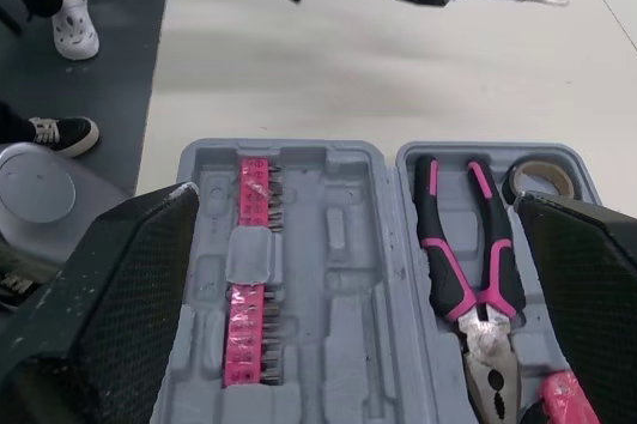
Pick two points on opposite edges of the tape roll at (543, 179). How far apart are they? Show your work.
Actual size: about 4.3 cm
Edge pixels: (503, 183), (570, 177)
Size in pixels = sqrt((570 - 503)^2 + (183 - 177)^2) = 67 px
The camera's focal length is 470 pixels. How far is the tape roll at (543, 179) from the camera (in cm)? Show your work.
Depth = focal length * actual size / size in pixels = 470 * 4.3 / 67 = 30.2 cm
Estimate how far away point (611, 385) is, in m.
0.071
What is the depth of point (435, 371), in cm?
21.4
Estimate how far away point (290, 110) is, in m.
0.325
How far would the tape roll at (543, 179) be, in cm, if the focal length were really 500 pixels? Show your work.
Depth = focal length * actual size / size in pixels = 500 * 4.3 / 67 = 32.1 cm
